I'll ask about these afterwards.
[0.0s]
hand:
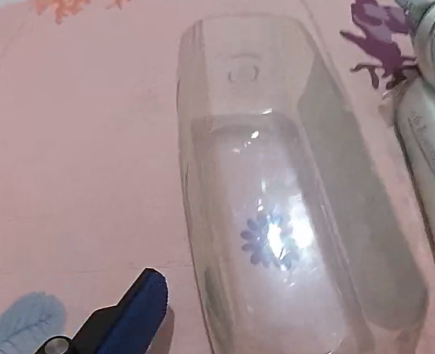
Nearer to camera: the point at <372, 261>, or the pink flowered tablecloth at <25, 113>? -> Looks like the point at <372, 261>.
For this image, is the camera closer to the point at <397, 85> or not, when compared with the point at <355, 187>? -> No
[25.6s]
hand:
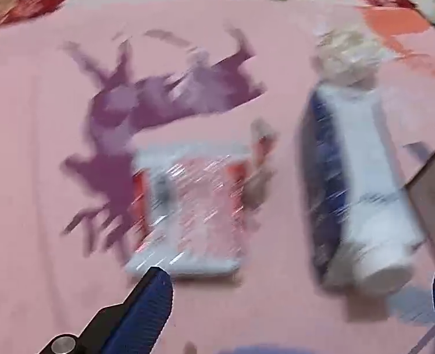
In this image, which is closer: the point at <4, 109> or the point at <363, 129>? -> The nearer one is the point at <363, 129>.
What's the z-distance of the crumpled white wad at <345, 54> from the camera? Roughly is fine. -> Somewhere near 11 inches.
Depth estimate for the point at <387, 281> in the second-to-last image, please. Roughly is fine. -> About 5 inches.
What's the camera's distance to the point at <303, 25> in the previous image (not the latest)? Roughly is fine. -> It's roughly 10 inches from the lens.
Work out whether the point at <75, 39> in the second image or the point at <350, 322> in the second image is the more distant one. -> I'd go with the point at <75, 39> in the second image.
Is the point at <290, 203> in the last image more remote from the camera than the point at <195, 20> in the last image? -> No
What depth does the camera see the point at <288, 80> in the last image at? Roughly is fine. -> Around 12 inches.
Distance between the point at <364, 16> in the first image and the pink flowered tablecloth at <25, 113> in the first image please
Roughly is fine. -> About 11 inches, straight-line.
